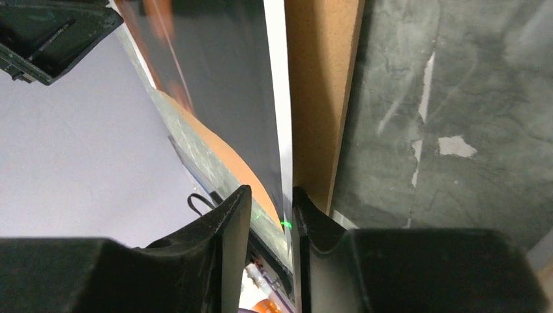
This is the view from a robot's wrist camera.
Measured in 3D, the distance from point column 392, row 219 to point column 342, row 32 is 7 centimeters.
A straight line from point column 376, row 259 to point column 507, row 226 would be 6 centimeters long.
Point column 29, row 201 lies at roughly 49 centimeters from the camera.
Point column 507, row 226 lies at roughly 7 centimeters from the camera.
From where the picture was taken, point column 342, row 32 is about 7 centimeters away.
Depth-wise, of point column 392, row 219 and point column 376, row 259, the nearer is point column 376, row 259.
The range offset of point column 161, row 96 beyond point column 463, row 193 is 33 centimeters.
